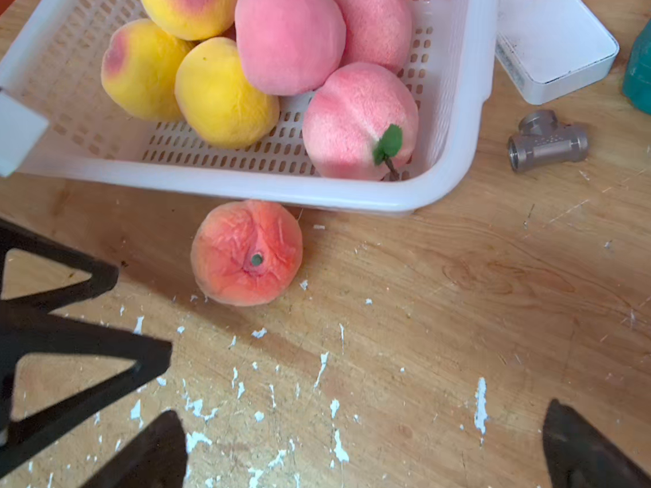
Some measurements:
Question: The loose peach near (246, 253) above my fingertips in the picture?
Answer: yes

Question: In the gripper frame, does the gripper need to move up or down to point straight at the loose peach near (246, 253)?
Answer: down

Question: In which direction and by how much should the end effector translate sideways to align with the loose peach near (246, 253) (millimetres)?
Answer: 74 mm to the left

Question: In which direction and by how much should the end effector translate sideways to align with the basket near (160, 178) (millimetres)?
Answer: 117 mm to the left

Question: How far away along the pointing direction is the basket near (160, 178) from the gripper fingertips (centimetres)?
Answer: 13.7 cm

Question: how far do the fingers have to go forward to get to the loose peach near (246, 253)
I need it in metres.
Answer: 0.137 m

